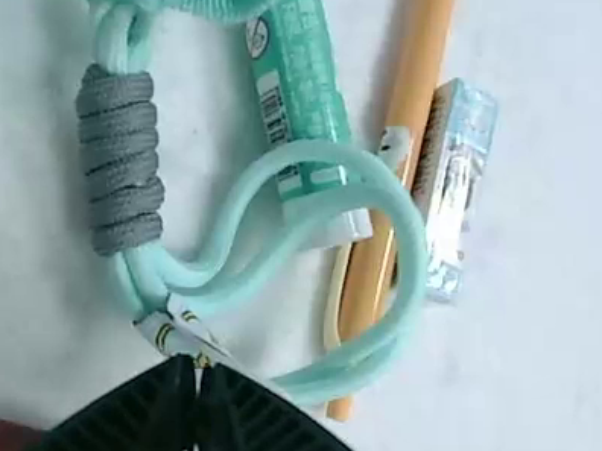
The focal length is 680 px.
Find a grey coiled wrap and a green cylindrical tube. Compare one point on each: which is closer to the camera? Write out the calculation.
Grey coiled wrap: at (122, 157), depth: about 12.7 cm
Green cylindrical tube: at (301, 91), depth: about 14.9 cm
Depths: 12.7 < 14.9
Closer: grey coiled wrap
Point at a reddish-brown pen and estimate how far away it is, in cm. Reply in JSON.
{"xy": [5, 439], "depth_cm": 12.8}
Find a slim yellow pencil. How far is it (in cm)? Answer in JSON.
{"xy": [408, 135], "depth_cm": 17.3}
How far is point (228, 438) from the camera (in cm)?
10.7
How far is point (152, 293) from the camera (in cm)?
13.4
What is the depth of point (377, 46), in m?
0.186
